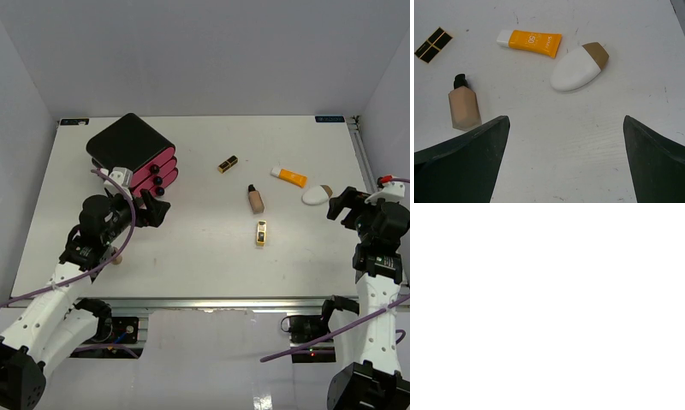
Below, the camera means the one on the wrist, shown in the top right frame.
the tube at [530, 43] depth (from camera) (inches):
14.7
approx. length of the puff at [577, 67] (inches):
3.9
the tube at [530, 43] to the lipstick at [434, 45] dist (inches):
8.3
